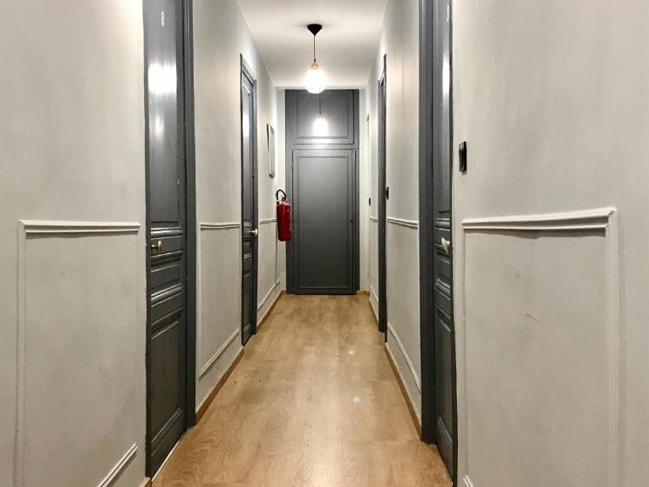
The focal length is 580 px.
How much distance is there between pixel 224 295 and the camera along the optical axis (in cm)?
381

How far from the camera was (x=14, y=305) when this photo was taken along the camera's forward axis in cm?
132

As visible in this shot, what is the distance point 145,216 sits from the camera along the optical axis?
7.34ft

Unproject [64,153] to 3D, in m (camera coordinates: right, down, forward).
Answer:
(-0.69, -0.24, 1.57)

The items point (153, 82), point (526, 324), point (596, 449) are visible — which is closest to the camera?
point (596, 449)

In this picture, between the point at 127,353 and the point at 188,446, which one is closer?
the point at 127,353

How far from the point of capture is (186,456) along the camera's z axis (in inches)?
102

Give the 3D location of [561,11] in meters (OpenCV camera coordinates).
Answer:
(0.43, -0.42, 1.06)

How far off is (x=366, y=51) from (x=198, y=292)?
3705mm

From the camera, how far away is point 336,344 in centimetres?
486

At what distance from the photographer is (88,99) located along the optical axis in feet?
5.67

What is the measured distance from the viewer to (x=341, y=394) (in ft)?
11.4

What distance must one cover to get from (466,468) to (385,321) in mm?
3247

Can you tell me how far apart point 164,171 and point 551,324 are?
1908 mm

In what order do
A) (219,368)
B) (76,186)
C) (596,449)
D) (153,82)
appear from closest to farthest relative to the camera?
1. (596,449)
2. (76,186)
3. (153,82)
4. (219,368)

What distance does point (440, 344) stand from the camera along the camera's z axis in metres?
2.61

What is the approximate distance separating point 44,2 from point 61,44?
0.39ft

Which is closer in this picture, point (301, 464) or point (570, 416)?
point (570, 416)

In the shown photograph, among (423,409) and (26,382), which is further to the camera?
(423,409)

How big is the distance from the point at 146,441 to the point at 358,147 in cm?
594

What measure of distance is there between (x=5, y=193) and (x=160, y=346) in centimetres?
136

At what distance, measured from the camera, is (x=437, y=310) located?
2.67 m

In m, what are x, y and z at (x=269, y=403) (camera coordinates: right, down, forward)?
(-0.31, 0.91, 3.31)
